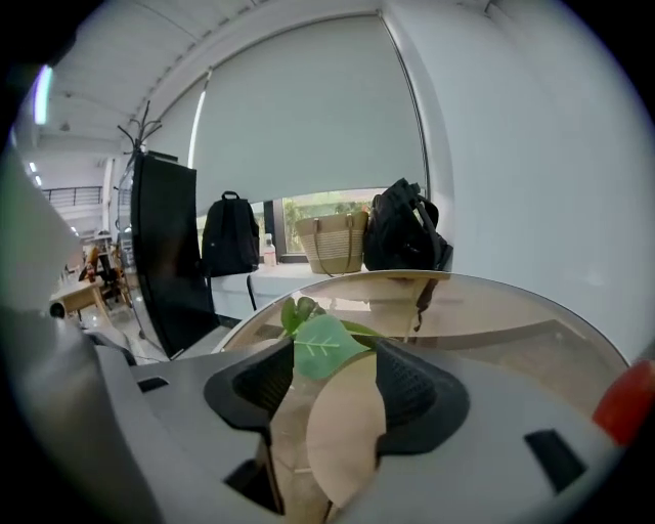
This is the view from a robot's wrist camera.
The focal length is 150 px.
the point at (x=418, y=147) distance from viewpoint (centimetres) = 64
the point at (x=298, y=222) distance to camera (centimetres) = 72
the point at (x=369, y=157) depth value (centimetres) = 70
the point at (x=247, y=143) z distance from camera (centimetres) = 81
